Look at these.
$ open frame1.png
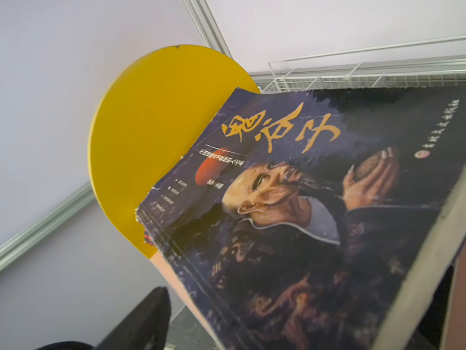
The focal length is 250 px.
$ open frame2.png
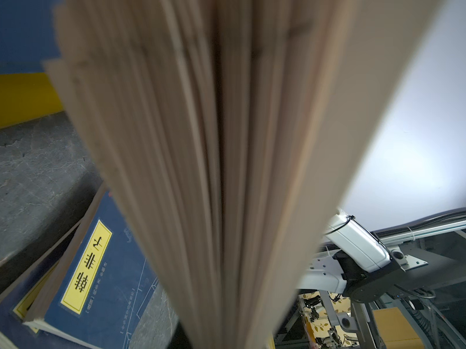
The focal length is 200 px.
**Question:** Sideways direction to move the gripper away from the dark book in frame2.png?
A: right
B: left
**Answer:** A

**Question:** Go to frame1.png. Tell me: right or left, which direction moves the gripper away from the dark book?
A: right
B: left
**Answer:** B

